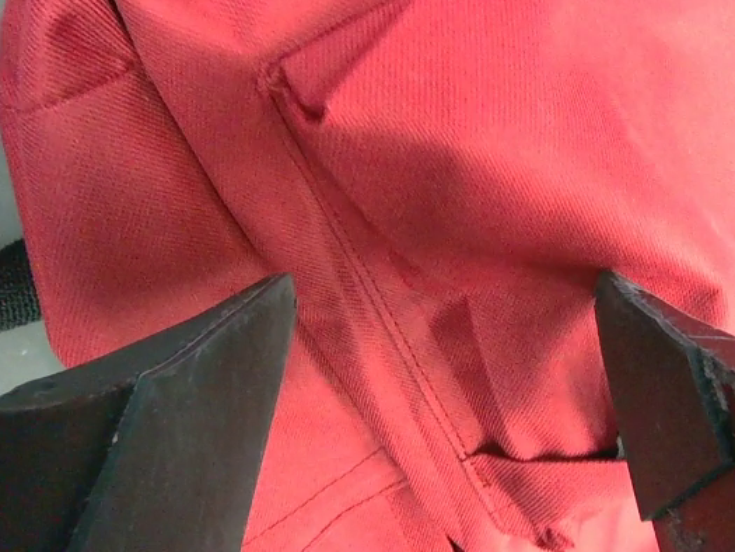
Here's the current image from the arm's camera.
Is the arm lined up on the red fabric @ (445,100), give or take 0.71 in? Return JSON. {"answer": false}
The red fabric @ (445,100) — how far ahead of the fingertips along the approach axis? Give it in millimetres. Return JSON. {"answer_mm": 27}
